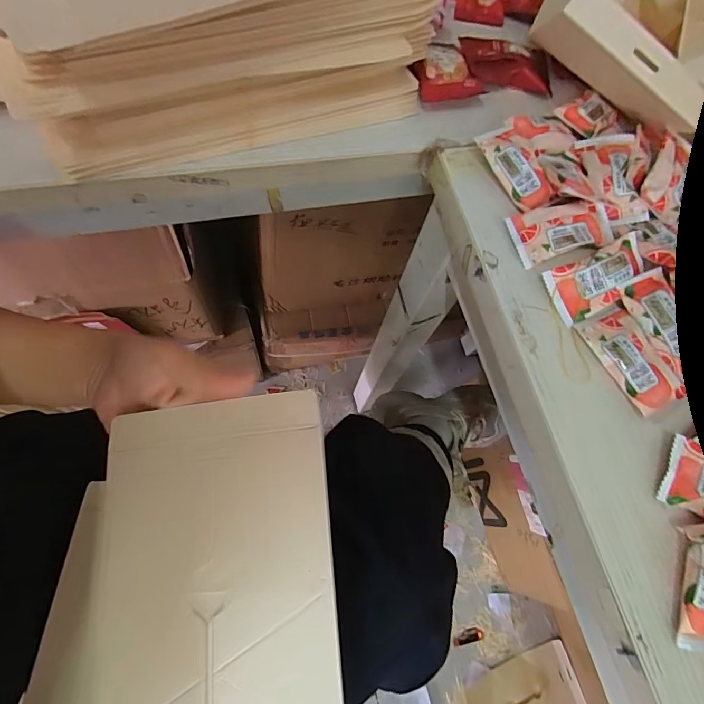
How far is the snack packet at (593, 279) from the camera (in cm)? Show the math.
Opposite edges: (551, 302), (643, 260)
True size ~ 6.8 cm
Size in the image = sqrt((643 - 551)**2 + (302 - 260)**2) = 101 px
Focal length ~ 410 px
Depth = focal length * true size / size in the image = 410 * 6.8 / 101 = 27.6 cm
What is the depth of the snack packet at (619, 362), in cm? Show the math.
Opposite edges: (597, 318), (665, 407)
True size ~ 7.1 cm
Size in the image = sqrt((665 - 597)**2 + (407 - 318)**2) = 112 px
Depth = focal length * true size / size in the image = 410 * 7.1 / 112 = 26.0 cm
